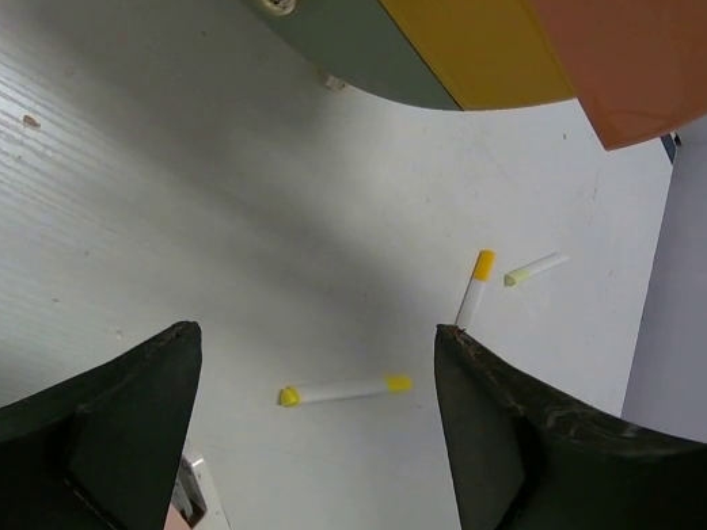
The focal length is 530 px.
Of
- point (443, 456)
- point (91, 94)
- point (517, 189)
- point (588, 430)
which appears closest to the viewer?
point (588, 430)

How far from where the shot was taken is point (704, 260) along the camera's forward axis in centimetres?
86.1

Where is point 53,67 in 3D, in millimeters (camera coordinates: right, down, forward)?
(-133, -88, 230)

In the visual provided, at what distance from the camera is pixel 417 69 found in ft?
0.88

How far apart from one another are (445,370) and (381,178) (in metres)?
0.27

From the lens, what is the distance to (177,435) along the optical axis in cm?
12.6

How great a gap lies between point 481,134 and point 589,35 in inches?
12.14

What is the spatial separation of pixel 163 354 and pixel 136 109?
0.18 m

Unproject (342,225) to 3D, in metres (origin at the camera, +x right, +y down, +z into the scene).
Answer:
(-0.008, -0.027, 0.364)

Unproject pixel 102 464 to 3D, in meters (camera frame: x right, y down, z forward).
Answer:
(-0.042, 0.033, 0.086)

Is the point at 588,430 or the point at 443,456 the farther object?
the point at 443,456

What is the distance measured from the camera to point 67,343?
242 millimetres

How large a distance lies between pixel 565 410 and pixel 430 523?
433mm

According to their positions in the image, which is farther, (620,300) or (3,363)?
(620,300)

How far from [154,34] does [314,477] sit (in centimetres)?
28.8

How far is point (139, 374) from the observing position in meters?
0.10

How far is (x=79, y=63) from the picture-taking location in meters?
0.24

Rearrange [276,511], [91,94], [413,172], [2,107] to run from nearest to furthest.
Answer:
[2,107] → [91,94] → [276,511] → [413,172]

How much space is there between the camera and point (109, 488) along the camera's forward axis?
3.49 inches

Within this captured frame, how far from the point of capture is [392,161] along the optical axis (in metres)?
0.40

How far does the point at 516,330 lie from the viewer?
548mm

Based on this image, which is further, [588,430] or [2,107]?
[2,107]

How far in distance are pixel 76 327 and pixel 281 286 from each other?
122mm
